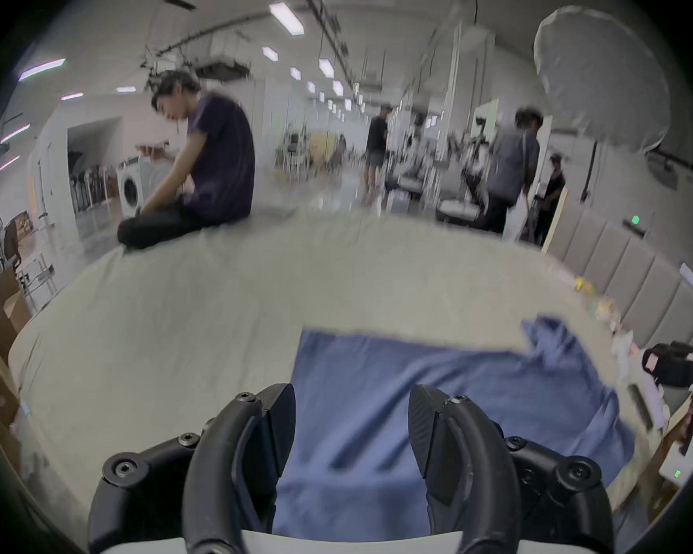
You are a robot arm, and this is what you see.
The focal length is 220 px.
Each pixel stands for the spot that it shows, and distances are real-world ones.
### Tell me the distance between the point at (x=405, y=452) and the point at (x=530, y=349). Roughly is fine. Write numbers in words.
Thirty-five centimetres

### Straight-line distance, the point at (x=343, y=327) to the point at (x=323, y=355)? Roughly is fine. Write numbers in words.
Seven centimetres

### Would you say the point at (x=407, y=179) sits under 300 centimetres away from the camera?
No

### Please tell me the depth of the point at (x=425, y=158) as seen from the camera. Roughly is fine. Write numbers in words.
Three hundred forty-eight centimetres

